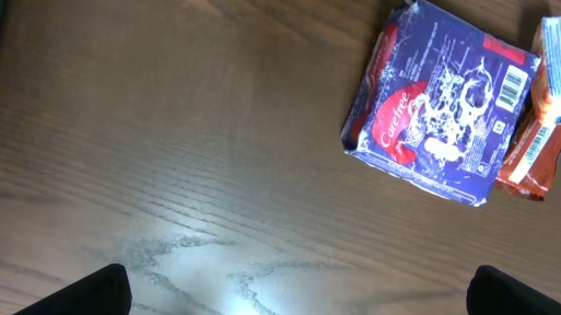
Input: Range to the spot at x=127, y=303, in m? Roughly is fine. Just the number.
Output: 0.10
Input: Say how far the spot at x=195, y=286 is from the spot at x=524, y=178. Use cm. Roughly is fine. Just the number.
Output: 30
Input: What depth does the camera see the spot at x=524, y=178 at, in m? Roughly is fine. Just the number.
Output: 0.30
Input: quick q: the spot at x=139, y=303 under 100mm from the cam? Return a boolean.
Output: False
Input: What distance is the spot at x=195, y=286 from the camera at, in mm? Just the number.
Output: 316
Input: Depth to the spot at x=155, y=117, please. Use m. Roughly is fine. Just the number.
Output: 0.30
